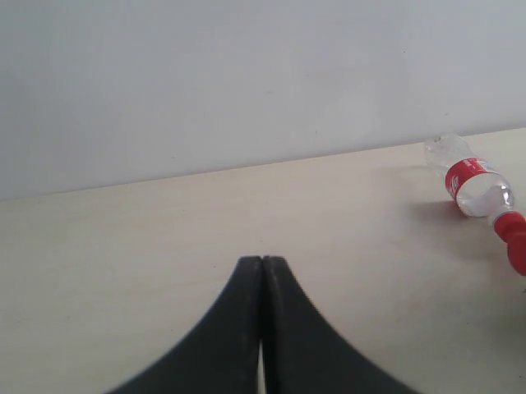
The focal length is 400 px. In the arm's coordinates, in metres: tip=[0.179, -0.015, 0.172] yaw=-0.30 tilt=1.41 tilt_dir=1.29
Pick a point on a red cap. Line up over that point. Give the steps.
Red cap: at (510, 225)
Where the gripper would land: below the picture
Offset right in the picture ~ 0.228 m
Offset up in the picture ~ 0.236 m
Picture right, in the arm's axes = (cos(yaw), sin(yaw)) = (cos(-0.30), sin(-0.30)) = (0.955, -0.296)
Picture up, in the arm's axes = (-sin(yaw), cos(yaw)) = (0.296, 0.955)
Move = offset right * picture right + offset up * picture up = 0.228 * (0.955, -0.296) + 0.236 * (0.296, 0.955) = (0.288, 0.158) m
Target = tip + move = (0.179, -0.015) + (0.288, 0.158) = (0.467, 0.143) m
Length of the move = sqrt(0.288**2 + 0.158**2) = 0.328 m
Lined up to begin with (within 0.02 m)? 0.328 >= 0.02, so no
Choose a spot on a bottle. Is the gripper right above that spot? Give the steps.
Bottle: at (481, 192)
Where the gripper would land: below the picture
Offset right in the picture ~ 0.241 m
Offset up in the picture ~ 0.321 m
Picture right, in the arm's axes = (cos(yaw), sin(yaw)) = (cos(-0.30), sin(-0.30)) = (0.955, -0.296)
Picture up, in the arm's axes = (-sin(yaw), cos(yaw)) = (0.296, 0.955)
Move = offset right * picture right + offset up * picture up = 0.241 * (0.955, -0.296) + 0.321 * (0.296, 0.955) = (0.325, 0.235) m
Target = tip + move = (0.179, -0.015) + (0.325, 0.235) = (0.504, 0.220) m
Length of the move = sqrt(0.325**2 + 0.235**2) = 0.401 m
Lined up (within 0.02 m)? 0.401 >= 0.02, so no
